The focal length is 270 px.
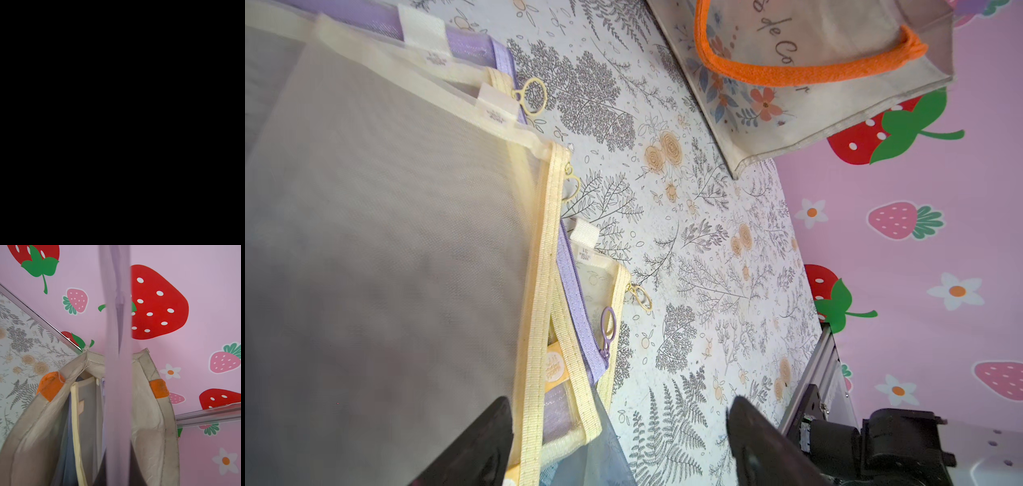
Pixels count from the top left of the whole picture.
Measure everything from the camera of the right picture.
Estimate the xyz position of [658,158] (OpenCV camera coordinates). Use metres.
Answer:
(0.037, -0.096, 0.298)

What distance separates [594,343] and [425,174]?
13.7 cm

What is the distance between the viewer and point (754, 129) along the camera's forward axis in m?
0.354

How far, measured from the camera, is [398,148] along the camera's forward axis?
0.144 metres

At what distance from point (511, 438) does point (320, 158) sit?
14.5cm

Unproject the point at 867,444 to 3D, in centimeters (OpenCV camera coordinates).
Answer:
(29.2, 21.5, 32.5)

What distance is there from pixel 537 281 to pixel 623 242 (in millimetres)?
103

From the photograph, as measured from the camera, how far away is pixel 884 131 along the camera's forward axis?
478 millimetres

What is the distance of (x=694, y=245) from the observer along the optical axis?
31.3cm

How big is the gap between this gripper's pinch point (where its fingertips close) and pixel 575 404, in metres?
0.082

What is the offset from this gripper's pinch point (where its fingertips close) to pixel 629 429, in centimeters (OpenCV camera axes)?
(0.4, 7.6, 11.3)

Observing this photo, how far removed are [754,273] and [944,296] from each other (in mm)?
370

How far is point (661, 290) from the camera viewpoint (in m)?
0.261

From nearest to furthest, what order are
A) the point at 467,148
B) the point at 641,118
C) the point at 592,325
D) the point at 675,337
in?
the point at 467,148 < the point at 592,325 < the point at 675,337 < the point at 641,118

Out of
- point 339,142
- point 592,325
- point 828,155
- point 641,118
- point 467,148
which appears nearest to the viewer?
point 339,142

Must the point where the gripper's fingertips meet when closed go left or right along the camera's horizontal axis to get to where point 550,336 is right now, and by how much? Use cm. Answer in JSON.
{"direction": "left", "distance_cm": 4.4}

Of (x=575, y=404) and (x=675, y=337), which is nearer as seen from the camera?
(x=575, y=404)

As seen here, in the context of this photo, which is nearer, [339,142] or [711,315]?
[339,142]

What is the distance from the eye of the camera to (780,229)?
19.80 inches

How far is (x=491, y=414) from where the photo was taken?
8.3 cm

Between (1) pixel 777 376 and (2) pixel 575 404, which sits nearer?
(2) pixel 575 404

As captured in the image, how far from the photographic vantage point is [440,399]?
13.6 centimetres

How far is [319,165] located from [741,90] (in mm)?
379

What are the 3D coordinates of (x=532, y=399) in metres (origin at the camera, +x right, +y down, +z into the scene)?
(-0.046, 0.070, 0.138)

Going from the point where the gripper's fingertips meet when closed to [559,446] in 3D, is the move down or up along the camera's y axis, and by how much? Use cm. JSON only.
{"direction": "down", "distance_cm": 5.3}

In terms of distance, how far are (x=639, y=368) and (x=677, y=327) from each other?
0.195ft

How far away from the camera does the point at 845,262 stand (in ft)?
1.816
